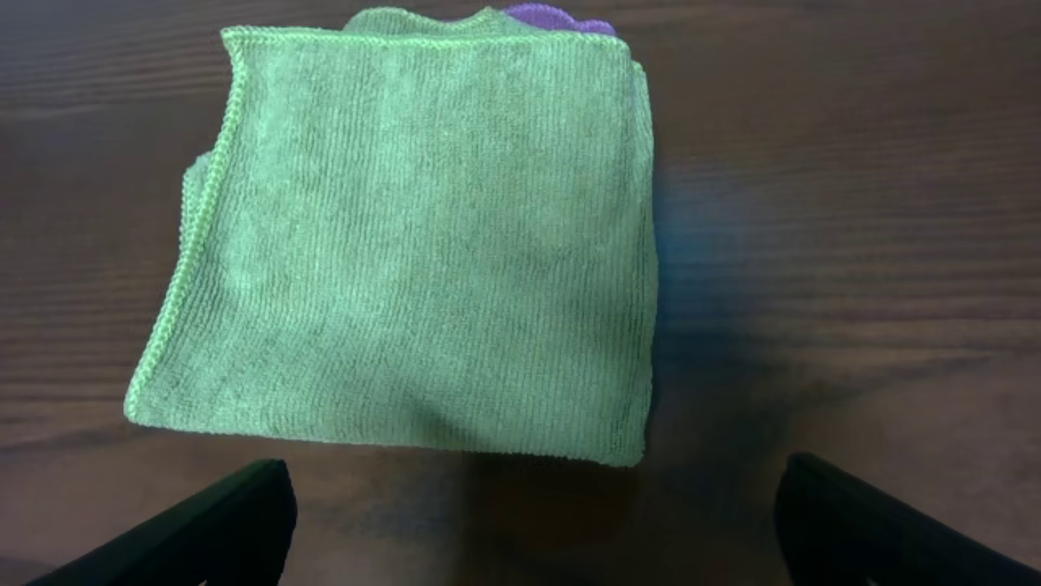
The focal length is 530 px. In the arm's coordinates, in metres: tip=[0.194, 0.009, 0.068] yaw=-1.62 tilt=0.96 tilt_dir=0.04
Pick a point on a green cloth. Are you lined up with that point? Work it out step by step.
Green cloth: pixel (413, 292)
Spot straight below the gripper: (552, 524)
Error right in the image ≈ -0.037 m
Error up in the image ≈ 0.059 m
Image right, in the arm's axes = (cos(yaw), sin(yaw)) = (cos(-1.62), sin(-1.62)) = (-0.049, -0.999)
Image up, in the arm's axes = (-sin(yaw), cos(yaw)) = (0.999, -0.049)
Move = error right * image right + error up * image up = -0.037 * (-0.049, -0.999) + 0.059 * (0.999, -0.049) = (0.061, 0.034) m
New position = tip + move = (0.194, 0.009) + (0.061, 0.034) = (0.255, 0.043) m
Length of the move = sqrt(0.061^2 + 0.034^2) = 0.070 m
Lined up (within 0.02 m)? 0.070 >= 0.02, so no
